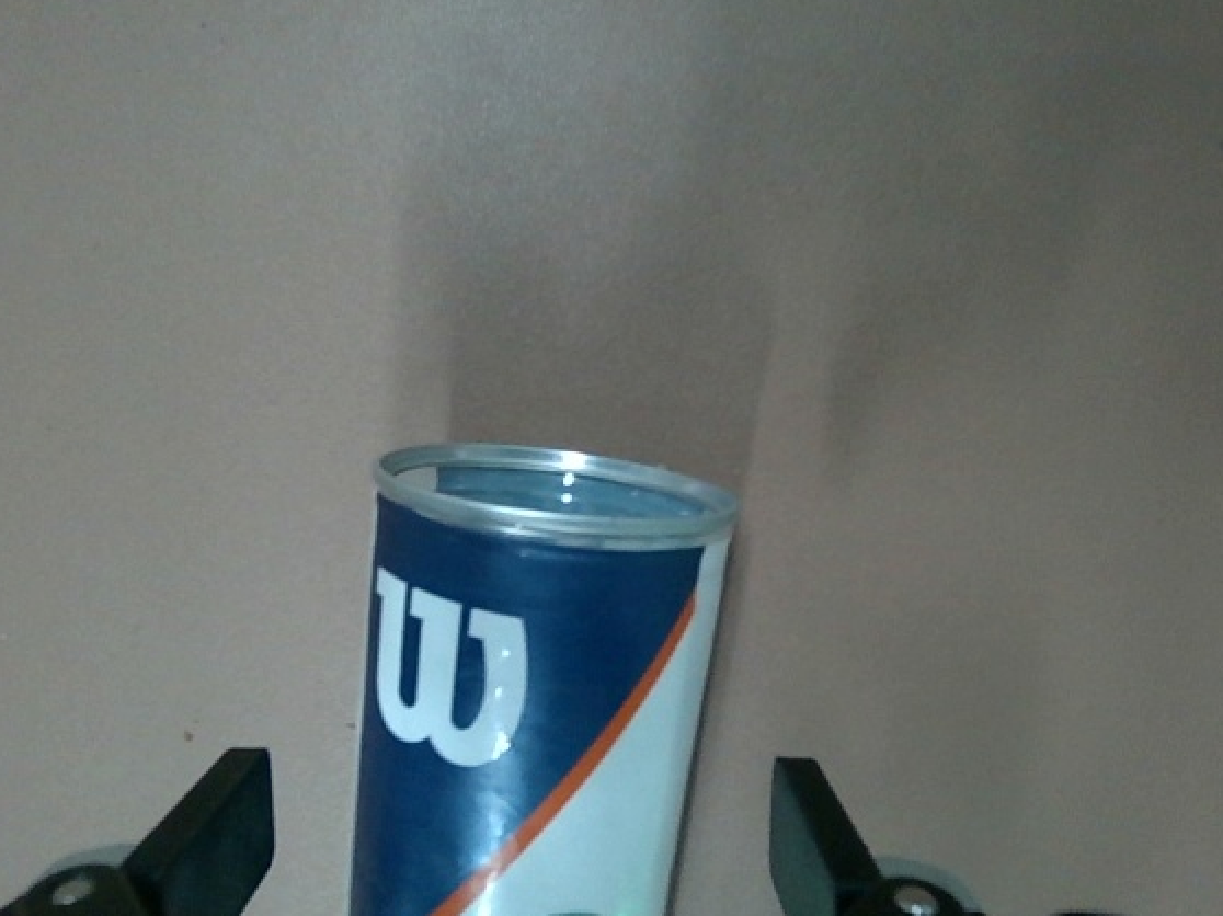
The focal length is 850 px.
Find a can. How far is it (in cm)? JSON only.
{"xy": [549, 579], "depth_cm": 14.4}
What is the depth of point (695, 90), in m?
0.196
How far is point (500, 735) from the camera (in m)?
0.150
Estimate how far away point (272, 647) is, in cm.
22.6
